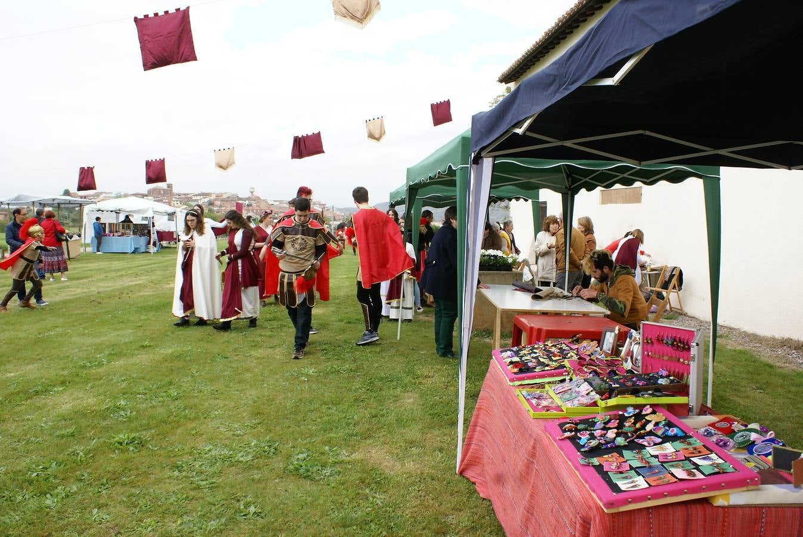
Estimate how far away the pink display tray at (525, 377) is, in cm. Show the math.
Edge pixels: (492, 351), (567, 374)
Physical span ~ 39.5 cm
Apparent span = sqrt((567 - 492)**2 + (374 - 351)**2) = 78 px
Focal length ~ 510 px
Depth = focal length * physical span / apparent span = 510 * 39.5 / 78 = 258.3 cm
